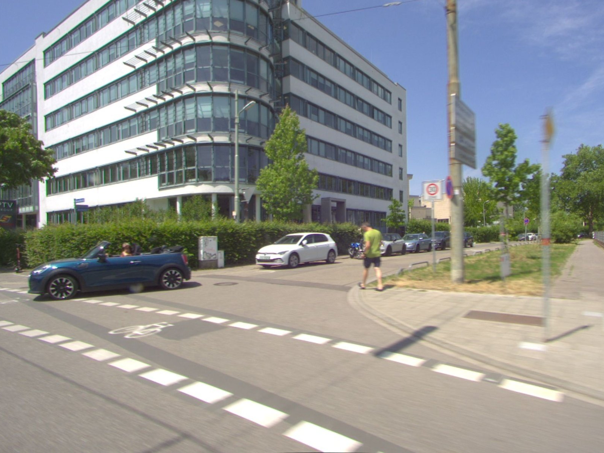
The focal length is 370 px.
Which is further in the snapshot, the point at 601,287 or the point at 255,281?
the point at 255,281

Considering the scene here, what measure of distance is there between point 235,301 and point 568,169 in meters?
90.3

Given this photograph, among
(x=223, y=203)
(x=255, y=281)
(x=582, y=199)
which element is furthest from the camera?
(x=582, y=199)

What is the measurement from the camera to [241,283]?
11365 millimetres

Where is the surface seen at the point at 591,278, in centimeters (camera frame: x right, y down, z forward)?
(861, 149, 1055)

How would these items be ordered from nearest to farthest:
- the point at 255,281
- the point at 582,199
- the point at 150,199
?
the point at 255,281 < the point at 150,199 < the point at 582,199

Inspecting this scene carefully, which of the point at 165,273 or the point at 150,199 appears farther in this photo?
the point at 150,199

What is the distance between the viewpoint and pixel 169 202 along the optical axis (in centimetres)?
2712

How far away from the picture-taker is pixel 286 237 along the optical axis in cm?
1732

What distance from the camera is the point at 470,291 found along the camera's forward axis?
27.7 feet

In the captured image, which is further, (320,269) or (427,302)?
(320,269)

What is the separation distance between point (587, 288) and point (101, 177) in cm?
3369

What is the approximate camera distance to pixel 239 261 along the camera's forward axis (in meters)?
17.6

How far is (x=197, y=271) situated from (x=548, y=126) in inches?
540

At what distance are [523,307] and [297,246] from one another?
10.0m

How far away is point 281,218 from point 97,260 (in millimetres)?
14016

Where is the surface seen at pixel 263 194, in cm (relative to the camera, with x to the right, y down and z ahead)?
(-260, -206, 2545)

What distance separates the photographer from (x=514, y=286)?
8443 mm

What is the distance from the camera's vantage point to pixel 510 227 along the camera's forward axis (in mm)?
16761

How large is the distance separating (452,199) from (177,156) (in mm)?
20614

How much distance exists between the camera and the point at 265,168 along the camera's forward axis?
23702 mm

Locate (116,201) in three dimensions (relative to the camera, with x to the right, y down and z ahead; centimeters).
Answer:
(-1469, -187, 3030)

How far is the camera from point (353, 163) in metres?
41.3
